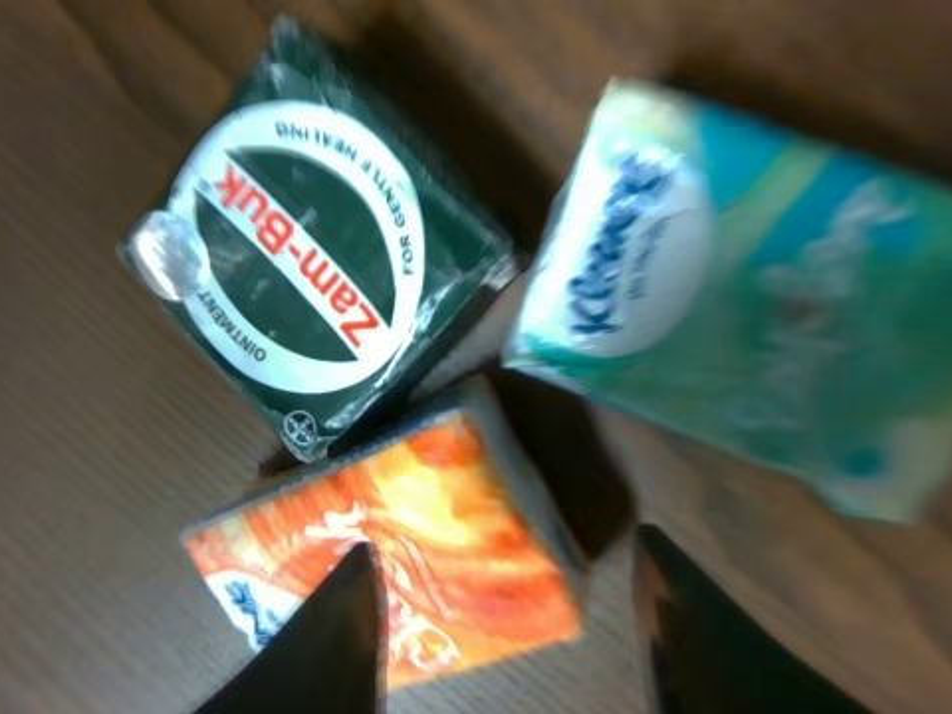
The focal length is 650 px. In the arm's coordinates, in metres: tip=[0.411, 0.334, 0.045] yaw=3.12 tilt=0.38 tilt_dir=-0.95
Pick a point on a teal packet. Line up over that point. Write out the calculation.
Teal packet: pixel (788, 298)
Where the gripper would land: (522, 522)
Error right in the image ≈ 0.042 m
Error up in the image ≈ 0.043 m
Image right, in the arm's axes = (cos(yaw), sin(yaw)) = (cos(3.12), sin(3.12)) = (-1.000, 0.022)
Image up, in the arm's axes = (-sin(yaw), cos(yaw)) = (-0.022, -1.000)
Move = error right · image right + error up · image up = 0.042 · (-1.000, 0.022) + 0.043 · (-0.022, -1.000) = (-0.043, -0.042) m
New position = tip + move = (0.411, 0.334) + (-0.043, -0.042) = (0.368, 0.292) m
Distance to move = √((-0.043)² + (-0.042)²) = 0.060 m
Lined up already (within 0.02 m)? 0.060 ≥ 0.02, so no
